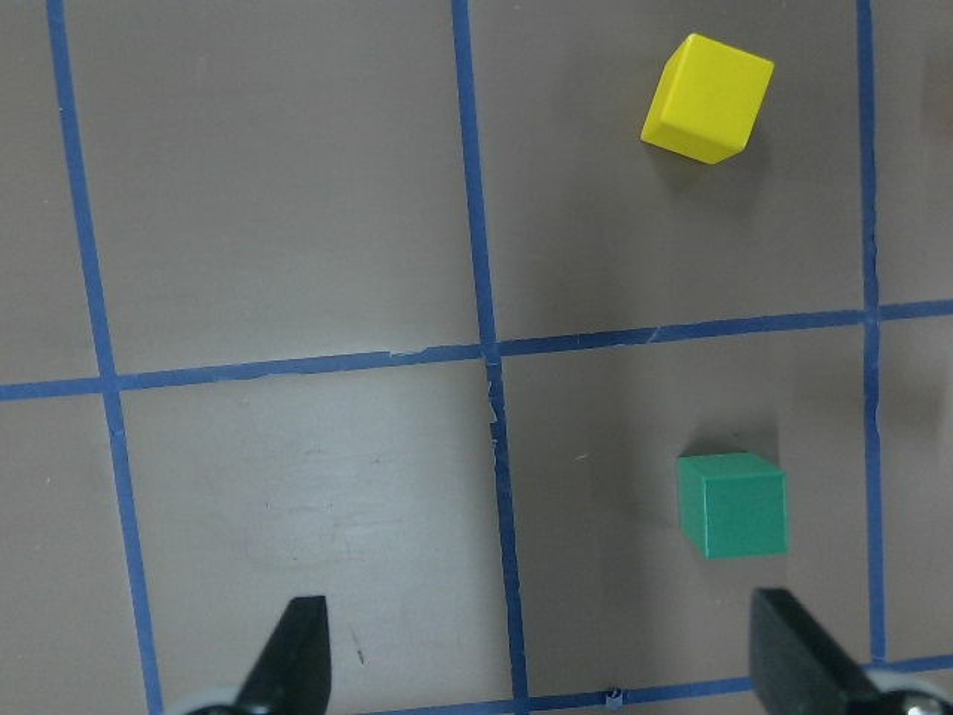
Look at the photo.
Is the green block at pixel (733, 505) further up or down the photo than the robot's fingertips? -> Up.
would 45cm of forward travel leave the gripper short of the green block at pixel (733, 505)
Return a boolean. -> False
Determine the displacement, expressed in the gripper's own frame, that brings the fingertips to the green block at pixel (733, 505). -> Right: 13.0cm / down: 5.2cm / forward: 23.2cm.
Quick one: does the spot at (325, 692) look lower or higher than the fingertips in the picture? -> Lower.
